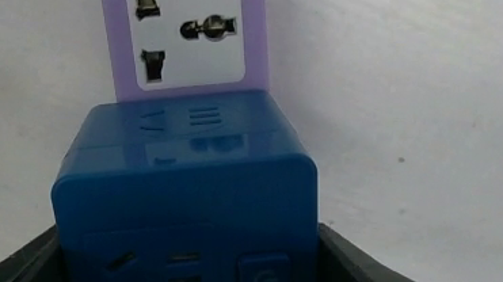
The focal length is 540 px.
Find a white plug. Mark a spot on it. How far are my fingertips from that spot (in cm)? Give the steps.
Where the fingertips would meet: pixel (195, 235), depth: about 14.9 cm
White plug: pixel (185, 16), depth: about 16.1 cm
Forward = object depth - fingertip depth = 16.1 - 14.9 = 1.2 cm
Right of the fingertips: about -0.3 cm
Down from the fingertips: about -6.4 cm
Distance = sqrt(forward^2 + right^2 + down^2) = sqrt(1.2^2 + (-0.3)^2 + (-6.4)^2) = 6.5 cm
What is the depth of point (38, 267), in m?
0.107
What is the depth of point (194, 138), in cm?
12.9
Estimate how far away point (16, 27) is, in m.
0.201
